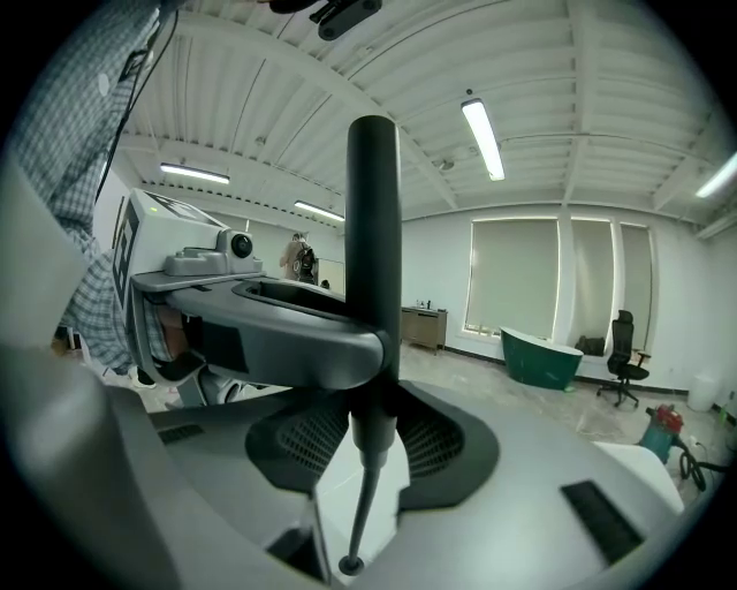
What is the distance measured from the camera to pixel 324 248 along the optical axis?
5043 mm

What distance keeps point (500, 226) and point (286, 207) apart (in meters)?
4.883

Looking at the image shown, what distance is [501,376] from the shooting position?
82.78 inches

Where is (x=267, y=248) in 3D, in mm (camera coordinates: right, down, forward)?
(-2863, -1197, 4259)

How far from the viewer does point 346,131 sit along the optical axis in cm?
166.3

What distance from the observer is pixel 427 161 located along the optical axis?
79.56 inches

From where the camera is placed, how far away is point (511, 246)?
253.0 centimetres

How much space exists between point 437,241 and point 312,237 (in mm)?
3445

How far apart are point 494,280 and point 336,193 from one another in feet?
11.422

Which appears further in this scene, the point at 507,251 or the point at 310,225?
the point at 310,225

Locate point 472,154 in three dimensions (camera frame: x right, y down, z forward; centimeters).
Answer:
(124.5, -169.8, 163.1)

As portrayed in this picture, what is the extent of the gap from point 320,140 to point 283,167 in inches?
38.25

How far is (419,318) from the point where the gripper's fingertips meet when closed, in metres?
3.254

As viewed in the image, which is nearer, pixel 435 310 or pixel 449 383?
pixel 449 383

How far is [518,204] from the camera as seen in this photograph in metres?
2.369

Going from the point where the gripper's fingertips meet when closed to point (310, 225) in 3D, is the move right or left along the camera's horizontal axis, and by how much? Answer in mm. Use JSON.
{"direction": "left", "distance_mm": 1805}

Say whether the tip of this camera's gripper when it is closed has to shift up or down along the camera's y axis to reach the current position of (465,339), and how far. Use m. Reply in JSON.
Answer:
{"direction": "down", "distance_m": 0.845}

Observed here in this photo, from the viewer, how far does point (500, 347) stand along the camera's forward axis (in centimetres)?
257.0

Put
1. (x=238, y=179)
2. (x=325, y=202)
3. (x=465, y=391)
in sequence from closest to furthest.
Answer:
(x=465, y=391) → (x=238, y=179) → (x=325, y=202)

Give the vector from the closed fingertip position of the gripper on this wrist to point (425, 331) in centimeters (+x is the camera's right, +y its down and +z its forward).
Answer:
(100.4, 68.3, 300.9)

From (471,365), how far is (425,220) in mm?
3016

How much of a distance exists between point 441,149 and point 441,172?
50.3 cm

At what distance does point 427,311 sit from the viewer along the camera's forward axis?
3105 millimetres

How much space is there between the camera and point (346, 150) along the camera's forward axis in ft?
6.574

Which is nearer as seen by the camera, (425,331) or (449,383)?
(449,383)

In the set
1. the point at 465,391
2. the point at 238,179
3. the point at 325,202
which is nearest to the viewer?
the point at 465,391

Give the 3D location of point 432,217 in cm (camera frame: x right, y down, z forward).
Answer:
(129.9, -161.3, 345.7)
